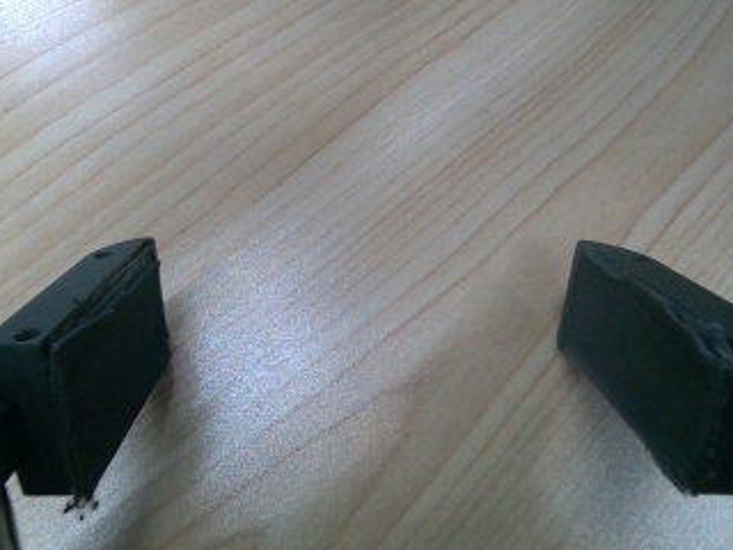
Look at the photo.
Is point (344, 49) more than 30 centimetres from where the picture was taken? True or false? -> False
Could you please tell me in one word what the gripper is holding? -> Nothing
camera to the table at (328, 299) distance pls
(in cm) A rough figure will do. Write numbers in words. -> Eleven centimetres
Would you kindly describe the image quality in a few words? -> Slightly grainy and soft
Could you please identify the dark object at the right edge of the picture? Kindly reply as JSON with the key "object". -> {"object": "gripper finger"}
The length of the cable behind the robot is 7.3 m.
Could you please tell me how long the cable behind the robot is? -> 7.3 m
